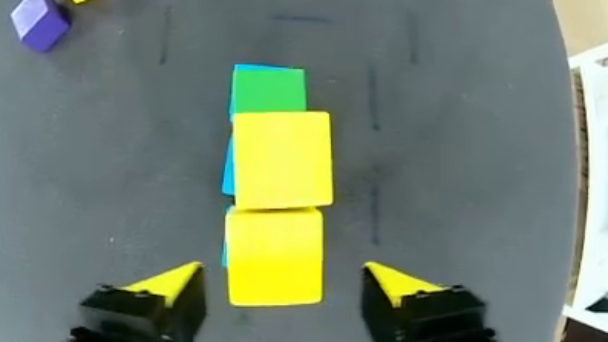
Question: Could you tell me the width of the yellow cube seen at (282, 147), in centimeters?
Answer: about 2.9 centimeters

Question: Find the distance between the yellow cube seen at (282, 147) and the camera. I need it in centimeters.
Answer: about 9.9 centimeters

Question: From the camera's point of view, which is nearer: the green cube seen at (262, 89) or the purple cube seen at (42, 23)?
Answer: the green cube

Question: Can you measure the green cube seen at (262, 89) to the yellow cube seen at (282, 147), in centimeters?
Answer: about 4.0 centimeters

